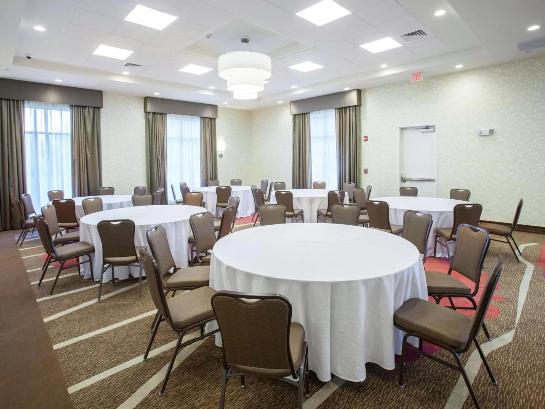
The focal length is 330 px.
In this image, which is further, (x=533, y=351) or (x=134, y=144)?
(x=134, y=144)

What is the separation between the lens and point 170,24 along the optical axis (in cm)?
473

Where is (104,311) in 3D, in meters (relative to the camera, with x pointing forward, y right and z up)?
(3.29, -1.69, -1.08)

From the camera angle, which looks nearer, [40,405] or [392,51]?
[40,405]

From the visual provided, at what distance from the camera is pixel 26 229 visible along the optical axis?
20.0 ft

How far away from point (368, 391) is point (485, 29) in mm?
5141

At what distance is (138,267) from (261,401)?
2.73 metres

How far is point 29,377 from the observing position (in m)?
2.28

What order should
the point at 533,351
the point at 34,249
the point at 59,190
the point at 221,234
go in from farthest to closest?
1. the point at 59,190
2. the point at 34,249
3. the point at 221,234
4. the point at 533,351

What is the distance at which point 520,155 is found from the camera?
20.6 ft

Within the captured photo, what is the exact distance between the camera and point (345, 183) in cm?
798

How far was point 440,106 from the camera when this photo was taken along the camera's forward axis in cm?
723

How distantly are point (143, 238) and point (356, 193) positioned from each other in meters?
4.25

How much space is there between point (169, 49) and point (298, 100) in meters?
4.84

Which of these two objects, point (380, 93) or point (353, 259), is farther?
point (380, 93)

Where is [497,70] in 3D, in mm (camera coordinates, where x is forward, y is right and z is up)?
(6424, 4408, 2629)

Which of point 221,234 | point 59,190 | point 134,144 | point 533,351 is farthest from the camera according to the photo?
point 134,144

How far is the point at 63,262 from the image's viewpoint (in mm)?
3708

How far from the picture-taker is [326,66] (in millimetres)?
7018

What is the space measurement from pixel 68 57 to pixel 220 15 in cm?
354

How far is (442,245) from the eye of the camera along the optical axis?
475 cm

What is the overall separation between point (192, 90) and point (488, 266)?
7.69 meters

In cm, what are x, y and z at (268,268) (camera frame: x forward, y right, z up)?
(209, -3, -41)
